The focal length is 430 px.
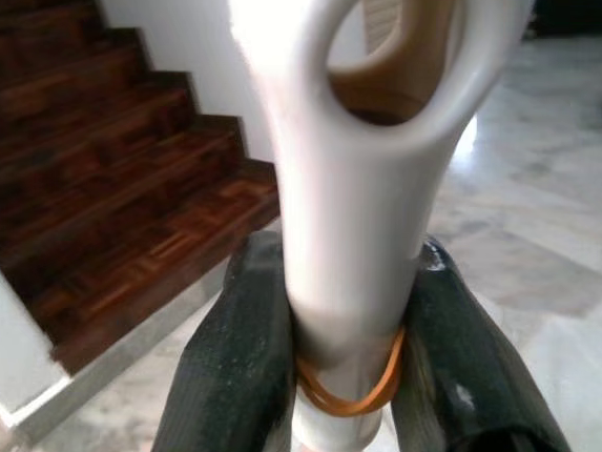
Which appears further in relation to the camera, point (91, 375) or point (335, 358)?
point (91, 375)

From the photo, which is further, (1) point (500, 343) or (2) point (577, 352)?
(2) point (577, 352)

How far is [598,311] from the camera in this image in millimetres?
997

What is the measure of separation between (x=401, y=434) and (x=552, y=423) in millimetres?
23

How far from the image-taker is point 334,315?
0.065 meters

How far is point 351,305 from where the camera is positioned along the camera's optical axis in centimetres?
6.3

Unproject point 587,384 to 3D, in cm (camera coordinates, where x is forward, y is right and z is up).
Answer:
(87.4, 59.0, -32.6)

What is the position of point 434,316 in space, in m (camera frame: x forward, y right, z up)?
(0.065, 0.020, -0.014)

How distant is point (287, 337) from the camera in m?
0.065

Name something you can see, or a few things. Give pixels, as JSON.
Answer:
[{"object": "orange rubber band", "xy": [351, 408]}]

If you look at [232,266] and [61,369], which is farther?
[61,369]

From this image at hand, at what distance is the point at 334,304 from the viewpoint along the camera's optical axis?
64mm

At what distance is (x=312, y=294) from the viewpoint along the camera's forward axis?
2.55 inches

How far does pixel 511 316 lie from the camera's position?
1030 mm

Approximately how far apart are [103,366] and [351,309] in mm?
1163

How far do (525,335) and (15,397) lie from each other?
1.146 meters

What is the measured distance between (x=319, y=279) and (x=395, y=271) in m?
0.011

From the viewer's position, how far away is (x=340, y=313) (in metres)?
0.065
